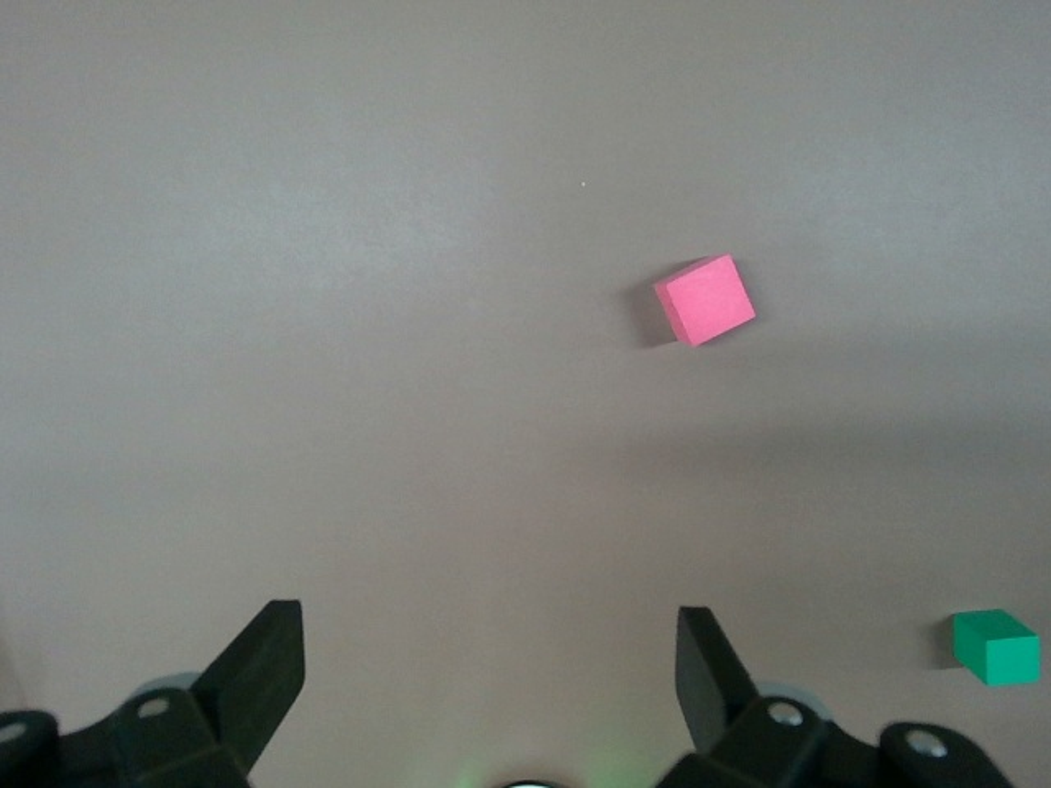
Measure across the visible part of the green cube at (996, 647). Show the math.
Real span ≈ 7.2 cm
Edges: (994, 609), (999, 685)
Span in the image = √((999 - 994)² + (685 - 609)²) = 76 px
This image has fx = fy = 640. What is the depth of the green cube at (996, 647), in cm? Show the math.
Distance from the camera = focal length × real span / span in the image = 640 × 7.2 / 76 = 60.6 cm
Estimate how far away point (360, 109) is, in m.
0.576
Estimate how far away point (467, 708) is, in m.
0.684
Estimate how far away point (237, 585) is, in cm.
66.5
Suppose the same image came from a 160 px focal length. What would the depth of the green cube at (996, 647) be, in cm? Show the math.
Distance from the camera = focal length × real span / span in the image = 160 × 7.2 / 76 = 15.2 cm
